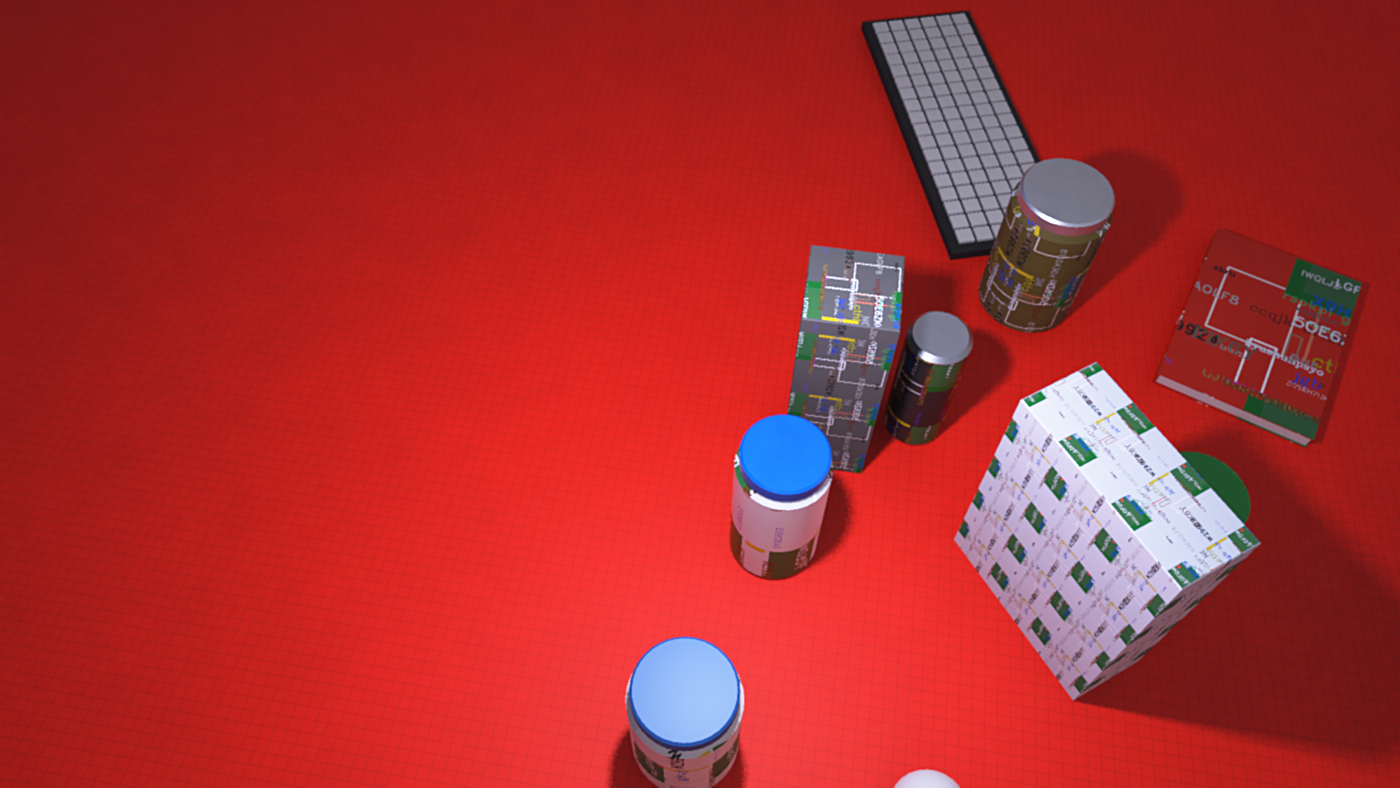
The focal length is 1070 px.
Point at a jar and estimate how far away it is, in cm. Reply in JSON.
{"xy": [779, 495], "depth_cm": 76.6}
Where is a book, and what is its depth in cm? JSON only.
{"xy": [1260, 337], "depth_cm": 100.9}
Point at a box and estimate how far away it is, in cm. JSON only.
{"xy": [1096, 530], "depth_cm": 70.7}
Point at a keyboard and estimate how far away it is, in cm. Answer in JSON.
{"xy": [953, 123], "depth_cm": 115.9}
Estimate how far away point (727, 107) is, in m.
1.194
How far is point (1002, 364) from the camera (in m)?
1.007
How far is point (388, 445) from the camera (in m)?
0.954
